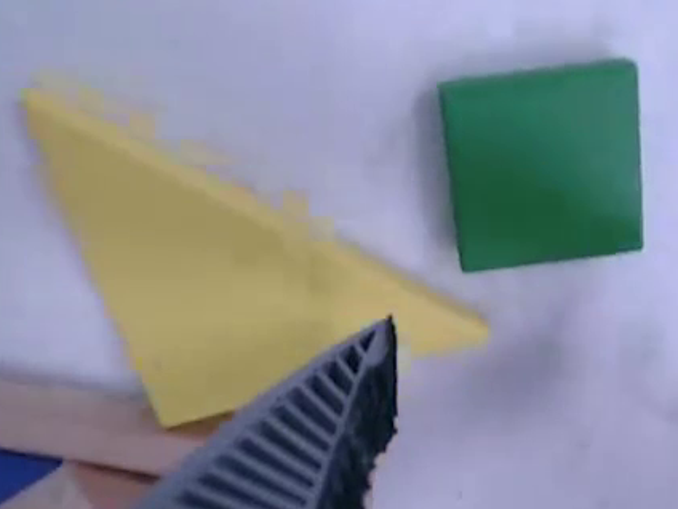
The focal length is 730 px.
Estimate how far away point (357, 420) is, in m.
0.105
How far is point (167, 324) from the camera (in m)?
0.143
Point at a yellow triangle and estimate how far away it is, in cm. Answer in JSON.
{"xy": [231, 272], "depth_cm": 13.9}
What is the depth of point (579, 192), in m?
0.133
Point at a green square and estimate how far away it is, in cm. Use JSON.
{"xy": [541, 164], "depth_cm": 13.1}
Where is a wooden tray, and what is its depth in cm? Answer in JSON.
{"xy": [21, 416], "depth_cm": 14.0}
